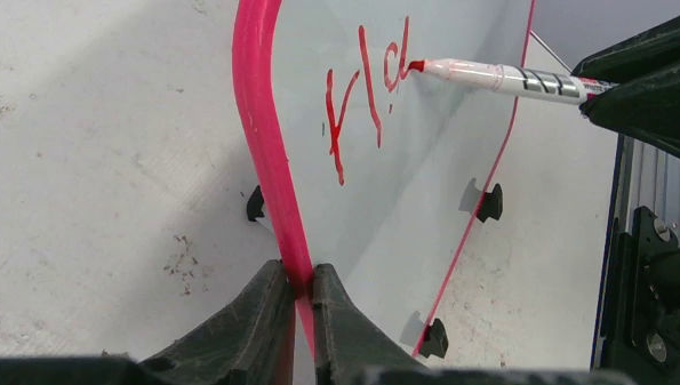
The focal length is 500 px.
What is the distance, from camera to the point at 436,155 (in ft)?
0.758

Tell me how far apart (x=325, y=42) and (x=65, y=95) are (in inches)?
9.78

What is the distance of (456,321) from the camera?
0.391m

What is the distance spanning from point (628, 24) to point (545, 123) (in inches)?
8.75

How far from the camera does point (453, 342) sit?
38.1 cm

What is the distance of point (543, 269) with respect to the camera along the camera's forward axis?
0.474 meters

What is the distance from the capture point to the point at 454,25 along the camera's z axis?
0.644 feet

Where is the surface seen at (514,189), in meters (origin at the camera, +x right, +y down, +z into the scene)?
(0.173, -0.003, 0.498)

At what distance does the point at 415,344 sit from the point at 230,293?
0.415 feet

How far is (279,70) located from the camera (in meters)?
0.101

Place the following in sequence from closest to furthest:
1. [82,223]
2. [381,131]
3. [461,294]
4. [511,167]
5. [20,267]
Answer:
1. [381,131]
2. [20,267]
3. [82,223]
4. [461,294]
5. [511,167]

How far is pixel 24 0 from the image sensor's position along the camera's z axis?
1.015ft

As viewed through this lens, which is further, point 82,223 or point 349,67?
point 82,223

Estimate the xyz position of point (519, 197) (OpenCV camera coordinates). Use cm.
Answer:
(17.8, 0.5, 49.8)

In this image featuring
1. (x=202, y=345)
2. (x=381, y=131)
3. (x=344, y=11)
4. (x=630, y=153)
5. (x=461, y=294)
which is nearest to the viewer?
(x=202, y=345)

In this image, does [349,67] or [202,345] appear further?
[349,67]

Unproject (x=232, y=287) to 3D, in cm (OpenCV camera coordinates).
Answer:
(-6.7, 5.9, 30.5)

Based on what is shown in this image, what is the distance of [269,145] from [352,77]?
0.040m

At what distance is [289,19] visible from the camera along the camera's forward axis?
0.329 feet

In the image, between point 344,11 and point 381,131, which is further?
point 381,131

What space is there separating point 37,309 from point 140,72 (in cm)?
16.7

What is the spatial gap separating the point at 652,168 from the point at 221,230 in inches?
23.93

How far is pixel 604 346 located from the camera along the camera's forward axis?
47.4 centimetres
